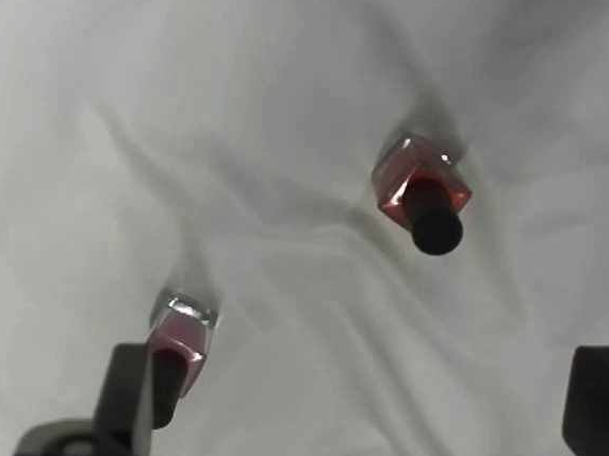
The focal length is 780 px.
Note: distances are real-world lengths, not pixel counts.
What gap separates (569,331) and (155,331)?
0.188 meters

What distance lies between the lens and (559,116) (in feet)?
1.111

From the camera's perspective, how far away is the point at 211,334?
14.46 inches

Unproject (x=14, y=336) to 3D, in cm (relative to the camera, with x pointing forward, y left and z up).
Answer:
(37.9, 14.7, -5.5)

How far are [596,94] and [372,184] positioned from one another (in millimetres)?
96

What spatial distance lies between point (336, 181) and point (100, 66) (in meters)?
0.115

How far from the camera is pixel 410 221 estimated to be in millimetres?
288

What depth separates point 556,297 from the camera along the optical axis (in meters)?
0.364

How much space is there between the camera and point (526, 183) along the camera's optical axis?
1.142ft

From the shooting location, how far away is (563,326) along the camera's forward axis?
1.211 ft

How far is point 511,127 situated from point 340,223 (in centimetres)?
8.2

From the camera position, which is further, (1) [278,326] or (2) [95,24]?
(1) [278,326]

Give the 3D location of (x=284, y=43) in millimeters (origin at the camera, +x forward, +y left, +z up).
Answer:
(331, 9, 77)

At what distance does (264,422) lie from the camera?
15.33 inches

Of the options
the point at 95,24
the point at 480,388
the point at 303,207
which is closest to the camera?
the point at 95,24

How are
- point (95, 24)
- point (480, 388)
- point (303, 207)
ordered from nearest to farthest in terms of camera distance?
point (95, 24) < point (303, 207) < point (480, 388)

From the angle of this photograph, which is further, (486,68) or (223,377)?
(223,377)

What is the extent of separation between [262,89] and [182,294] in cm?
10.5

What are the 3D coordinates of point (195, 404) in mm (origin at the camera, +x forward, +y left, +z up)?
(388, 55, -89)

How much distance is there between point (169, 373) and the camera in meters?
0.329

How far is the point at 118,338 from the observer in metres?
0.377

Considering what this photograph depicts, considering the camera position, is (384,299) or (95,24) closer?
(95,24)

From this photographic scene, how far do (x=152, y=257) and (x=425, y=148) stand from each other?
0.436 feet
